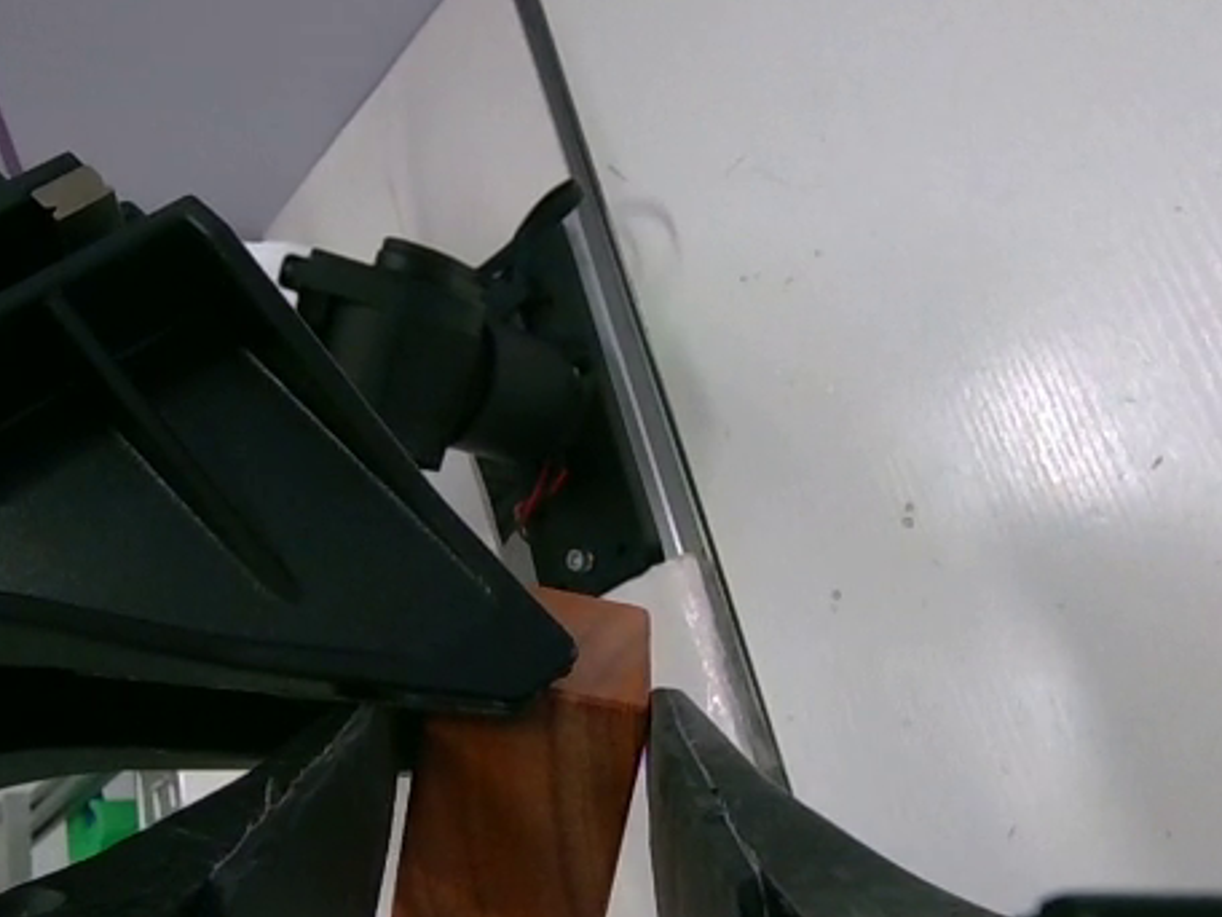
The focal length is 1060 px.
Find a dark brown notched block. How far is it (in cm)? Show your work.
Pixel: (515, 824)
Edges: (421, 751), (628, 798)
Size in the image = sqrt((628 - 421)^2 + (798 - 751)^2) = 212 px
True size ≈ 2.8 cm
Depth = focal length * true size / size in the image = 1060 * 2.8 / 212 = 14.0 cm
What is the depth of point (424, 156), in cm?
63.6
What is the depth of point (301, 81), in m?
0.67
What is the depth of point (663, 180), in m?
0.49
